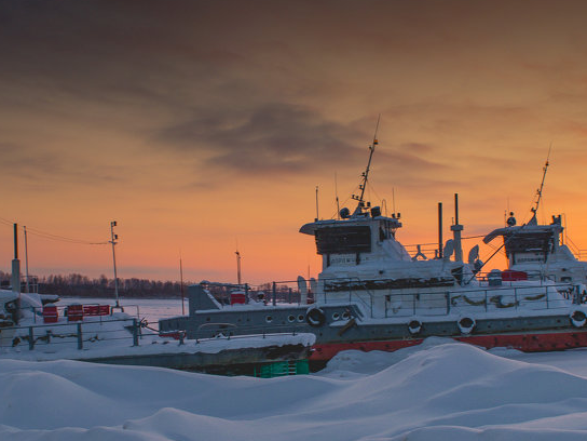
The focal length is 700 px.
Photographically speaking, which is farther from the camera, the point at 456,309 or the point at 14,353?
the point at 456,309

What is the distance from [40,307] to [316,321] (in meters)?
9.24

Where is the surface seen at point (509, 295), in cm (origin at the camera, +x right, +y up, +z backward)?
(809, -280, -2624)

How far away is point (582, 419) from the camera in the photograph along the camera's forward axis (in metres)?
7.08

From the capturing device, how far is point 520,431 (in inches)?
204

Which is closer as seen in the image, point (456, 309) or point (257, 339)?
point (257, 339)

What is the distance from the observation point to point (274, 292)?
95.7 feet

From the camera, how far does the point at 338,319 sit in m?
24.8

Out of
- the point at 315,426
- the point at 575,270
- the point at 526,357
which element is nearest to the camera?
the point at 315,426

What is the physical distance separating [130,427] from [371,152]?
2317cm

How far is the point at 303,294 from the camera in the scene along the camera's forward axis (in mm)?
27667

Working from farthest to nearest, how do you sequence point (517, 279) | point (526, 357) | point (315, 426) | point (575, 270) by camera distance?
point (575, 270)
point (517, 279)
point (526, 357)
point (315, 426)

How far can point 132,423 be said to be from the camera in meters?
7.99

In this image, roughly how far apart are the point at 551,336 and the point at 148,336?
14.6m

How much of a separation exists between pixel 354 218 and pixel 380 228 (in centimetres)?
109

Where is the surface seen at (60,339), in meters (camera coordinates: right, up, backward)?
(-6.17, -3.16, -18.56)

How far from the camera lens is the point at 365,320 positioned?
2486 cm

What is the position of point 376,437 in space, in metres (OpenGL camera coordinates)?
(0.78, -2.04, -6.63)

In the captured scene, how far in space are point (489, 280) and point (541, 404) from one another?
21.0 meters

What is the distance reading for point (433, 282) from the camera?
26463mm

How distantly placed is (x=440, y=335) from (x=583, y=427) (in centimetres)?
1869

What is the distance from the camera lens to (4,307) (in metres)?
19.4

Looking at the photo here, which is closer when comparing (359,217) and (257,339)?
(257,339)
